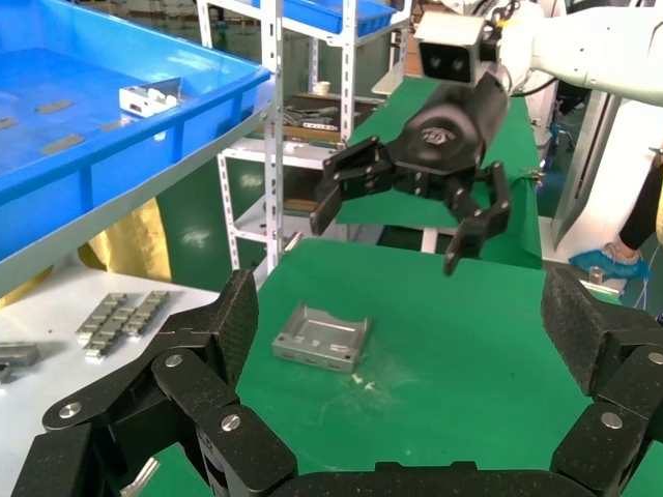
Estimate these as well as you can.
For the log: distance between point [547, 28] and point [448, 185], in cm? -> roughly 22 cm
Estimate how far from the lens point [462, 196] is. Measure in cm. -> roughly 32 cm
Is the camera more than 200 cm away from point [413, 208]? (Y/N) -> N
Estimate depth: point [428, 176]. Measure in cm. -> roughly 34 cm
